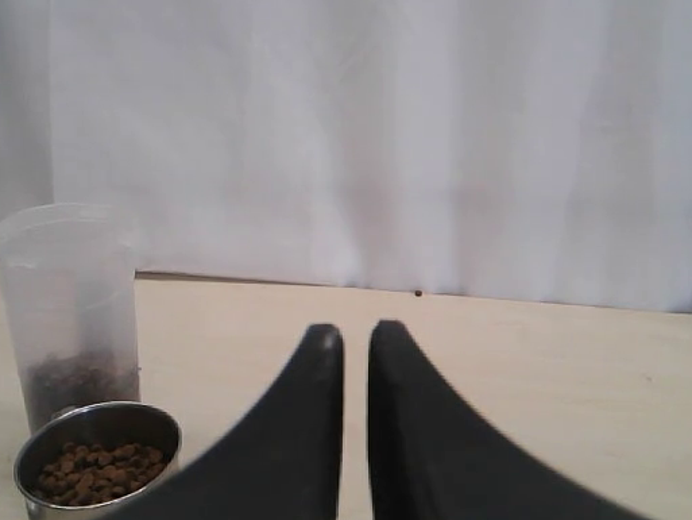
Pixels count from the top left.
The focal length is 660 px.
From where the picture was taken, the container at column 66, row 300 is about 15.7 in away.
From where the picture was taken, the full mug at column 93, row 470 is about 14.8 in away.
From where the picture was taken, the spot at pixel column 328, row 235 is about 28.4 in away.
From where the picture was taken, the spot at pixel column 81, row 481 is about 14.3 in away.
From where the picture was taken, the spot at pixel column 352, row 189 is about 27.4 in away.
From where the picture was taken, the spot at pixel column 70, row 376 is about 16.4 in away.
